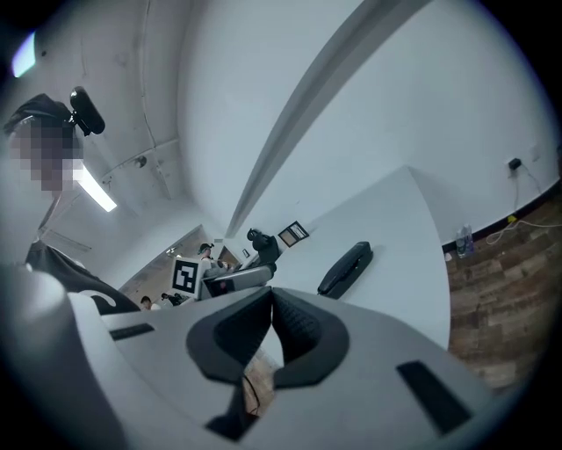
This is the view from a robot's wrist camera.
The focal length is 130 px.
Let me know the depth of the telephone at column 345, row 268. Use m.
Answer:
0.296 m
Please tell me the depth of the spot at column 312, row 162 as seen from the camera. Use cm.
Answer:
88.2 cm
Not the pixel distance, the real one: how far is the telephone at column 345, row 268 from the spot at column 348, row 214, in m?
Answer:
0.492 m
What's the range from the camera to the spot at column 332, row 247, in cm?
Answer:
54.7 cm
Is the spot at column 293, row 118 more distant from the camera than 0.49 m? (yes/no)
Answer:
yes
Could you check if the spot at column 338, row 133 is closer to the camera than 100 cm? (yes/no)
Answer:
yes
